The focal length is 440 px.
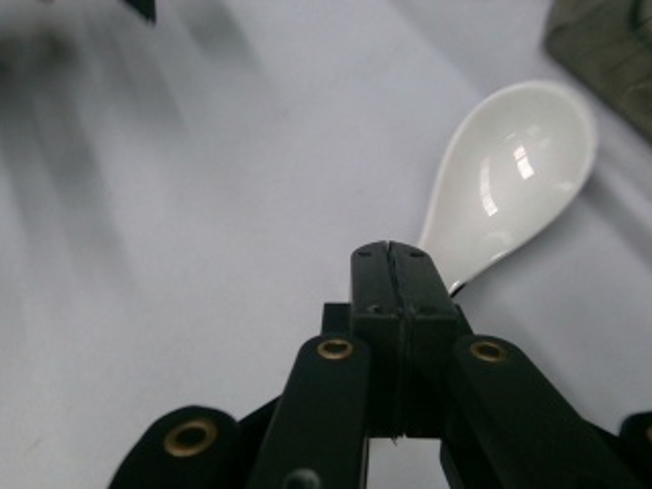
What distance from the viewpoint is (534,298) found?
0.440 feet

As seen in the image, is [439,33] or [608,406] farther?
[439,33]

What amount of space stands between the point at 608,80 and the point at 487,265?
0.078m

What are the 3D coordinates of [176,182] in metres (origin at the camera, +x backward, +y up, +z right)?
(-0.183, 0.025, -0.061)

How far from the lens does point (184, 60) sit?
0.689ft

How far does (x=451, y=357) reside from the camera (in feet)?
0.224

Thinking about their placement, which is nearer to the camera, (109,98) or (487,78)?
(487,78)

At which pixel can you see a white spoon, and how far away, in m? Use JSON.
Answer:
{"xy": [510, 184], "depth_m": 0.135}

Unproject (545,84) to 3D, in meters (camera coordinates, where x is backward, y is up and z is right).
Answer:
(-0.134, 0.050, 0.068)

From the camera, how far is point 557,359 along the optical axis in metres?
0.126

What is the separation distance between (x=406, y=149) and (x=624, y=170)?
7.3cm

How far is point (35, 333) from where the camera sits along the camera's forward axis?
16.9 cm

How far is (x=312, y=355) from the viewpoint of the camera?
6.7cm

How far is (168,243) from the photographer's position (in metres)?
0.172

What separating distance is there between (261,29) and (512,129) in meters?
0.129

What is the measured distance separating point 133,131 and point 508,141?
6.17 inches

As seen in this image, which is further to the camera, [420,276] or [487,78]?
[487,78]

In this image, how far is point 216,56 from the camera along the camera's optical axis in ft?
0.676
